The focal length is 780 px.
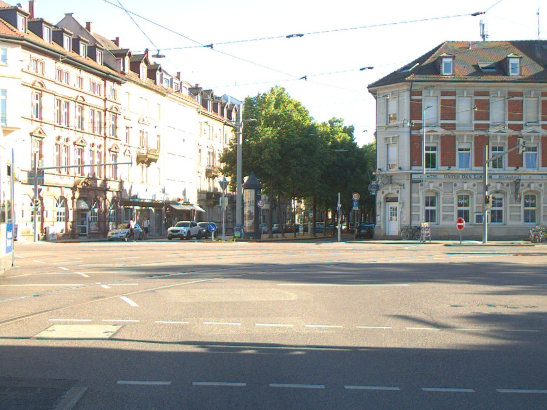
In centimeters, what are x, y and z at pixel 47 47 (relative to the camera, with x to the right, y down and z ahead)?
(-1785, -1189, 6131)

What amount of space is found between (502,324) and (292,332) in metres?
3.29

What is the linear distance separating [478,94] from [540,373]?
53231mm

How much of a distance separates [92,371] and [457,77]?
54579 mm

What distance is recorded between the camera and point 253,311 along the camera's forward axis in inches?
472

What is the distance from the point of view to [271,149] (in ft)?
217

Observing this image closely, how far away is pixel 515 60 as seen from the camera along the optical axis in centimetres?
5901

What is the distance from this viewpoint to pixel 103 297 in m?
13.6

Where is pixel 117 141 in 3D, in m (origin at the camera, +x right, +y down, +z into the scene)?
(-15.03, -5.87, 75.20)

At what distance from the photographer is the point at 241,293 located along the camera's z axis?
14.7 metres

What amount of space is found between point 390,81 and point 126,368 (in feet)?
176

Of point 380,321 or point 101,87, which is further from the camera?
point 101,87

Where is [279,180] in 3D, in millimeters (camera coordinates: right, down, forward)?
(590, -2193, 74069)

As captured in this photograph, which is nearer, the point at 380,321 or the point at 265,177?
the point at 380,321

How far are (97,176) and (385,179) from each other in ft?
89.5

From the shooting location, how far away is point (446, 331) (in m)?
10.5

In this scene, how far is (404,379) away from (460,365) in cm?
117

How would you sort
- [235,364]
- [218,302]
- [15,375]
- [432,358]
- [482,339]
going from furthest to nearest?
1. [218,302]
2. [482,339]
3. [432,358]
4. [235,364]
5. [15,375]

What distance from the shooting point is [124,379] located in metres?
7.03

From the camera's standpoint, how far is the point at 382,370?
7.80 metres

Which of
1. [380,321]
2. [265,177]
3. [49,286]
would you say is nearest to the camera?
[380,321]

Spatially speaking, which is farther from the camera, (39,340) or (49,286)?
(49,286)

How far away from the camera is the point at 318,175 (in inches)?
2993
